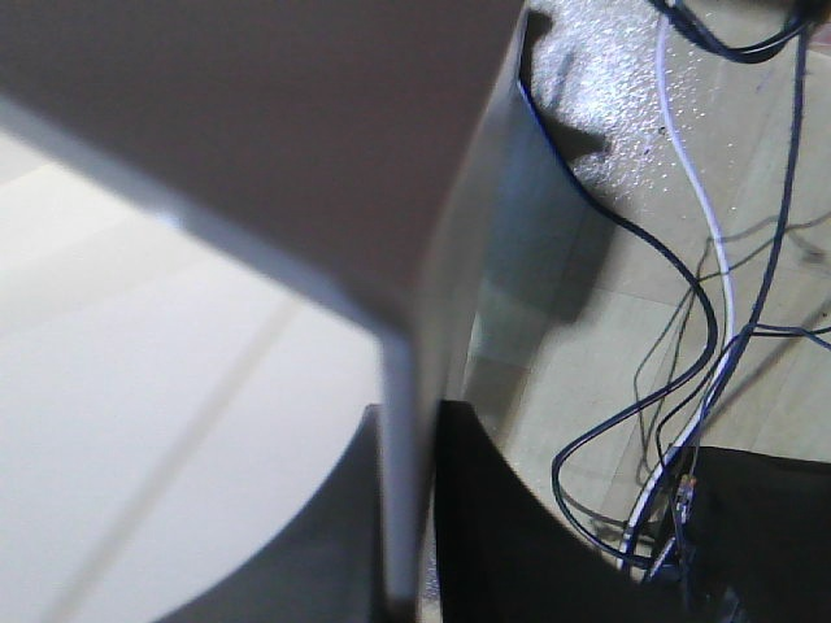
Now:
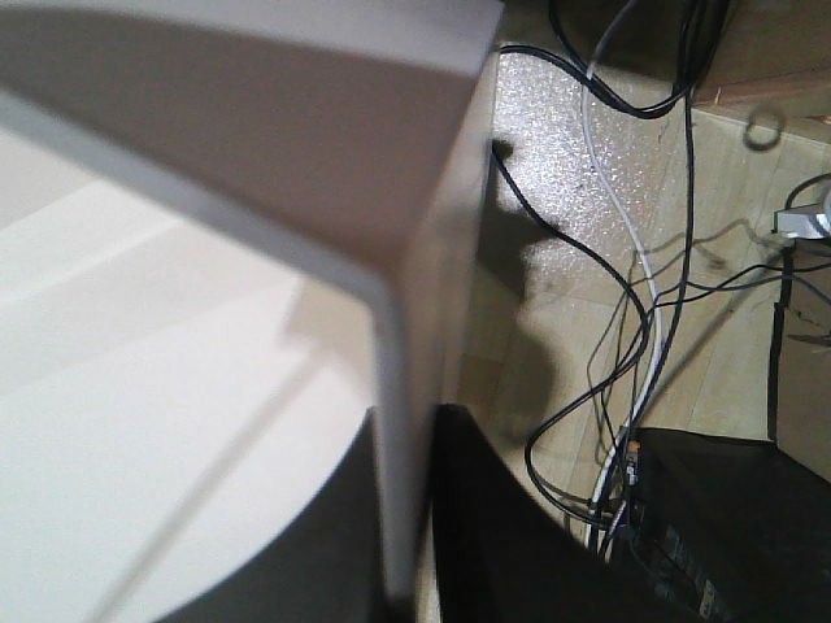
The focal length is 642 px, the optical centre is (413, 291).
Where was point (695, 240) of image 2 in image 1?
[789, 226]
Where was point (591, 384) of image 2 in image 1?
[638, 397]
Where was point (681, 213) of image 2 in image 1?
[775, 191]
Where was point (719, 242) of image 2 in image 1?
[820, 229]
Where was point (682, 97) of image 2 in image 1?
[796, 36]
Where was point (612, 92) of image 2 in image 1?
[700, 25]
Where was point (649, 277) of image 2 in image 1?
[724, 271]
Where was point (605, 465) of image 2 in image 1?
[648, 486]
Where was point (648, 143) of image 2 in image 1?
[742, 96]
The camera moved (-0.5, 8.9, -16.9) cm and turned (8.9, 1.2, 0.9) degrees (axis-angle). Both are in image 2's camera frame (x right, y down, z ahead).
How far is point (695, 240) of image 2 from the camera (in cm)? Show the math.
Same point in image 1: (789, 226)
Lens distortion: small
With the camera's turn undone = (789, 226) rotated by (-8.9, -1.2, -0.9) degrees = (769, 320)
Shift in y = 320 − 240 = 80 px
Pixels from centre = 320 − 291 = 29 px
Depth = (focal length × move down − pixels from centre × move ahead) / shift = (642 × 8.9 − 29 × (-16.9)) / 80 = (5713.8 − (-490.1)) / 80 = 6203.9 / 80 = 77.5 cm
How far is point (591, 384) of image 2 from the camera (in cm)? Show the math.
Same point in image 1: (638, 397)
Lens distortion: small
With the camera's turn undone = (638, 397) rotated by (-8.9, -1.2, -0.9) degrees = (634, 498)
Shift in y = 498 − 384 = 114 px
Pixels from centre = 498 − 291 = 207 px
Depth = (focal length × move down − pixels from centre × move ahead) / shift = (642 × 8.9 − 207 × (-16.9)) / 114 = (5713.8 − (-3498.3)) / 114 = 9212.1 / 114 = 80.8 cm
